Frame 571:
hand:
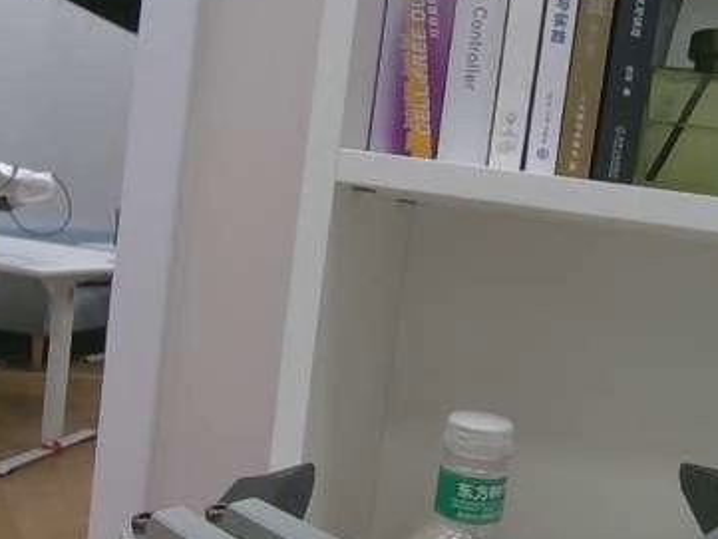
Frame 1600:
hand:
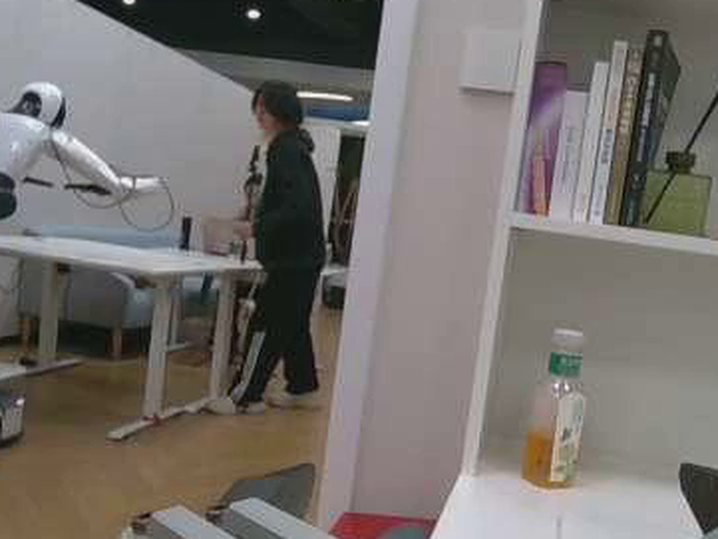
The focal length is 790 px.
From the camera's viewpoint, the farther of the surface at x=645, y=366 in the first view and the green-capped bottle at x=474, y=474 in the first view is the surface at x=645, y=366 in the first view.
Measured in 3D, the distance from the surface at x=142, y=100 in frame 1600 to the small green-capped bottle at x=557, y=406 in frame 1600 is 509.1 centimeters.
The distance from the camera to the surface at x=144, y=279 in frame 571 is 71.7 centimeters.
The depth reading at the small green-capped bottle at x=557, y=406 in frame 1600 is 95.7 centimeters.
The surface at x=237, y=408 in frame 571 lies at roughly 71.3 centimeters from the camera.
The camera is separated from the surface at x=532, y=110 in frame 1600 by 100.9 centimeters.
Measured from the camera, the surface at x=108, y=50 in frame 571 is 530.6 centimeters away.
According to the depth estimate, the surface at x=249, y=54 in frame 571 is 69.6 centimeters from the camera.
